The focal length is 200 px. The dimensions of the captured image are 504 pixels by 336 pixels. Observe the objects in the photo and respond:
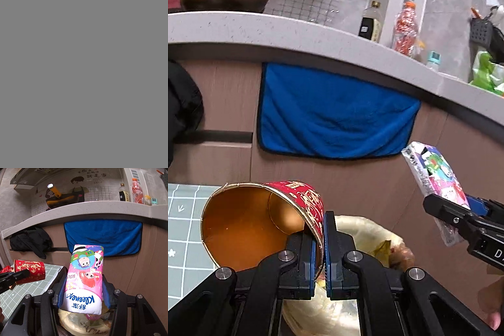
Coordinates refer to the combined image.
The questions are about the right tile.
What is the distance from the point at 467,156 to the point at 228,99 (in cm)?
49.2

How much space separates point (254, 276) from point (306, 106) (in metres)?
0.321

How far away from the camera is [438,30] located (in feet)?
2.002

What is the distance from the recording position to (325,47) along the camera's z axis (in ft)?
0.943

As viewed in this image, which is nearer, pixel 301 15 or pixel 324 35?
pixel 324 35

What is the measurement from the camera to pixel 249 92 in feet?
0.989

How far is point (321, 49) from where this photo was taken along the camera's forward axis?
28.8 cm

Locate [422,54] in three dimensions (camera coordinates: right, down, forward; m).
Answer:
(0.351, -0.438, 0.646)

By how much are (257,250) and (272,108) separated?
259 mm

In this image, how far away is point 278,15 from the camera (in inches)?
25.47

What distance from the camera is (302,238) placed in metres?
0.093

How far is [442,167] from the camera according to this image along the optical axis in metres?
0.183

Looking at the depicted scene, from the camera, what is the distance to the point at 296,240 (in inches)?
3.57

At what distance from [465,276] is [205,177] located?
23.96 inches

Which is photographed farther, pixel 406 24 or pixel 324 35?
pixel 406 24

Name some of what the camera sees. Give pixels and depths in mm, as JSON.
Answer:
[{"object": "red paper cup", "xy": [258, 223], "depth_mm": 137}]

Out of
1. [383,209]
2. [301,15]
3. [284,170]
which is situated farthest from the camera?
[301,15]

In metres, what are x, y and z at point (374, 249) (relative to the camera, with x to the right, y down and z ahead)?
(0.077, 0.158, 0.365)
